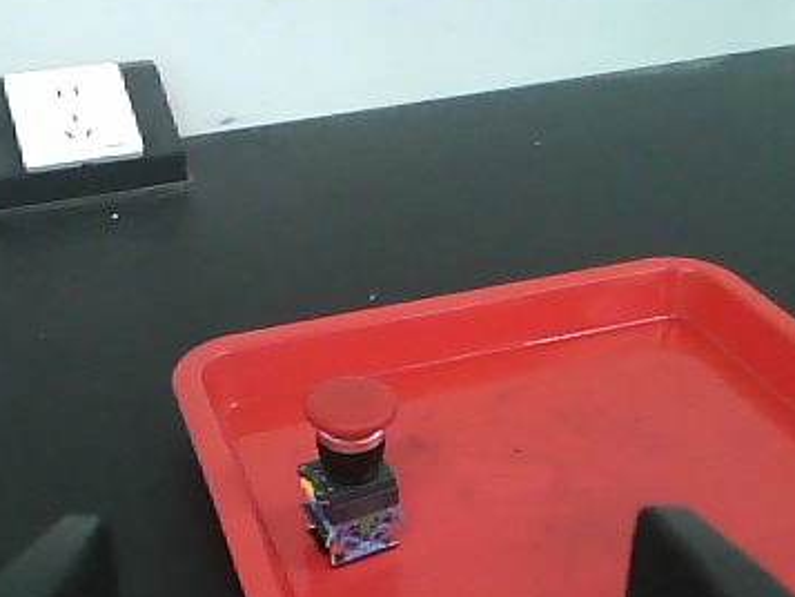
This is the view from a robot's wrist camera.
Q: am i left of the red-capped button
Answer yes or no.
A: no
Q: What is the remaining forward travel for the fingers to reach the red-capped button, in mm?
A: around 306 mm
